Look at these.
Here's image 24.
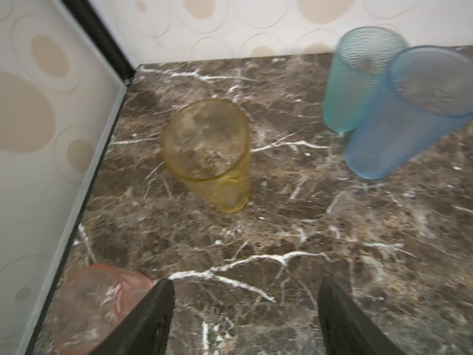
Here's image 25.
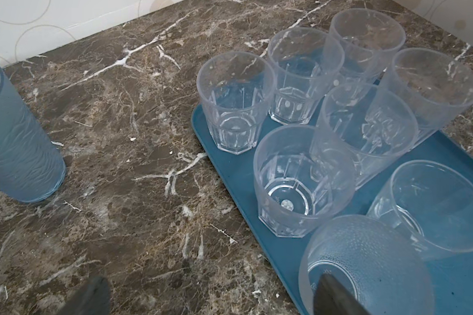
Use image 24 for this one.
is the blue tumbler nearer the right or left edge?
Right.
